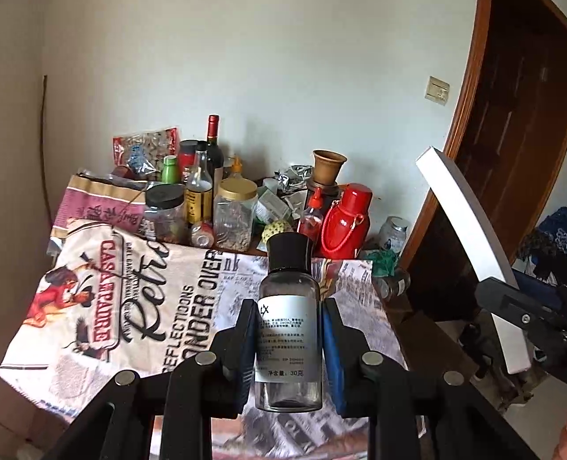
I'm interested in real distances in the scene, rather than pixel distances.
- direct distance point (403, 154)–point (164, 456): 989 mm.
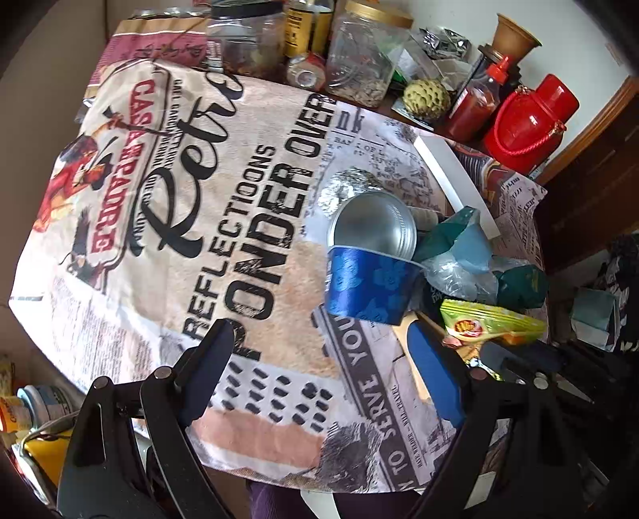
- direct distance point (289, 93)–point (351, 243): 229 mm.
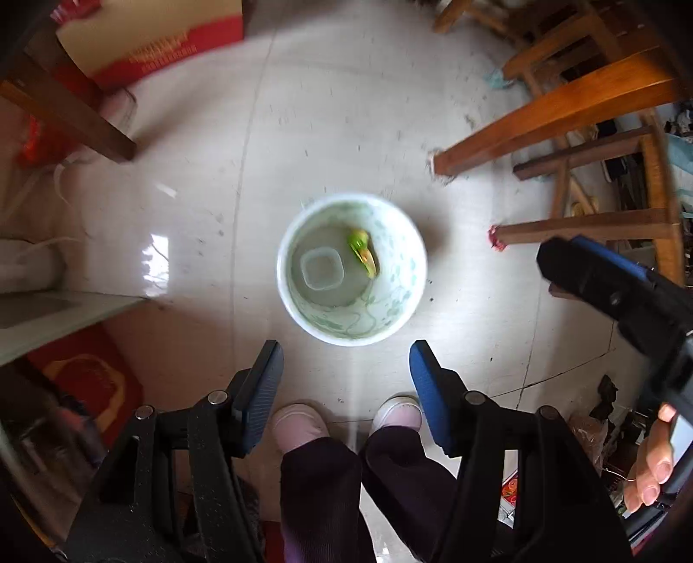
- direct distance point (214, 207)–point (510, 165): 694 mm.
